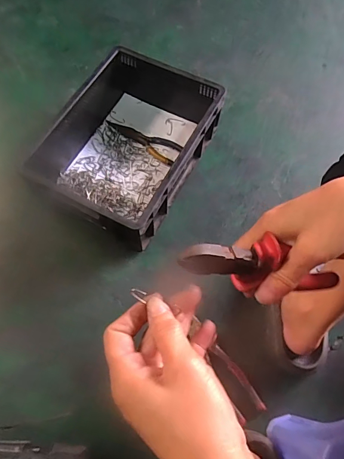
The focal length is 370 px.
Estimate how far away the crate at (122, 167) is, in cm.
70.7
